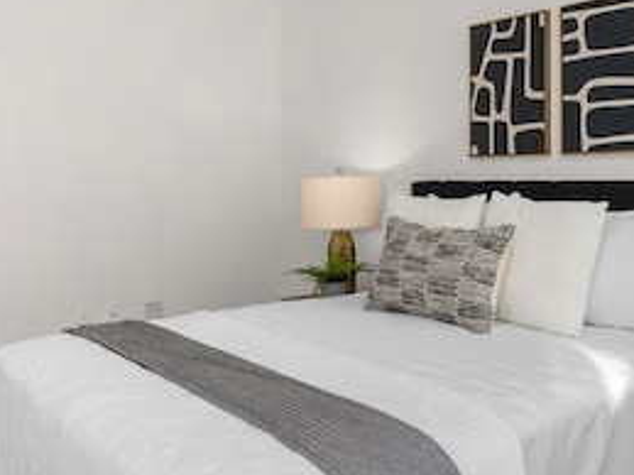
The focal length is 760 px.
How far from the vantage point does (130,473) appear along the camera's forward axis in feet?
5.07

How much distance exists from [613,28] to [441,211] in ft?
3.19

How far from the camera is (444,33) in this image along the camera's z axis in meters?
3.65

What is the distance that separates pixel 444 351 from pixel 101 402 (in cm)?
102

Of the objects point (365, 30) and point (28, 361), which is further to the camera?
point (365, 30)

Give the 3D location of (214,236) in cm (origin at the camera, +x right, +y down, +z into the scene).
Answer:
(-62, -2, 458)

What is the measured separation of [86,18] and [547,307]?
9.35 feet

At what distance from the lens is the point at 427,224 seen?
303cm

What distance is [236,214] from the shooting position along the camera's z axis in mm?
4673

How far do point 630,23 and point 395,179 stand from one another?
148cm

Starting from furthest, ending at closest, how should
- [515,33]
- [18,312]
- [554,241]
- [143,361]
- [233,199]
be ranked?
[233,199] → [18,312] → [515,33] → [554,241] → [143,361]

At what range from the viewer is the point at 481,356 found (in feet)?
7.38

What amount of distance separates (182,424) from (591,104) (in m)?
2.15

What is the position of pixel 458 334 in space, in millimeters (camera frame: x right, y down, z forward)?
(464, 310, 2529)

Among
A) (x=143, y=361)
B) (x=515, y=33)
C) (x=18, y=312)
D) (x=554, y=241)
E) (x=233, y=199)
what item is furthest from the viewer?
(x=233, y=199)

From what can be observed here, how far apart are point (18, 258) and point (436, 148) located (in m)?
2.21

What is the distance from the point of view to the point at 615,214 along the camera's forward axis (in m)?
2.68

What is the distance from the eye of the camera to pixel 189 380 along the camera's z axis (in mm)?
1963

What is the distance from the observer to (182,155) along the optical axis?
442 cm

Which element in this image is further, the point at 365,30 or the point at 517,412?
the point at 365,30

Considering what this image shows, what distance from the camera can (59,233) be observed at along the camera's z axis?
401 cm

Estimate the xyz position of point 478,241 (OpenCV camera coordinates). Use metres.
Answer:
(0.57, 0.01, 2.70)

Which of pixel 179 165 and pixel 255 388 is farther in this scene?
pixel 179 165
